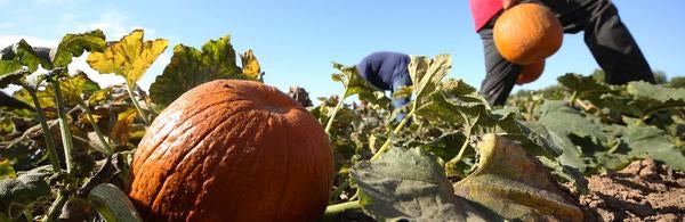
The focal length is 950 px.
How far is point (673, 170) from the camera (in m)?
2.085
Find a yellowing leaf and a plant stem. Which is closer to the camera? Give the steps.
Yellowing leaf: at (128, 56), depth ≈ 152.1 cm
Plant stem: at (64, 130), depth ≈ 134.9 cm
Depths: 134.9 < 152.1
Closer to the camera: plant stem
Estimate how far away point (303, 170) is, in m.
1.224
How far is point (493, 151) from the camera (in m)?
1.229
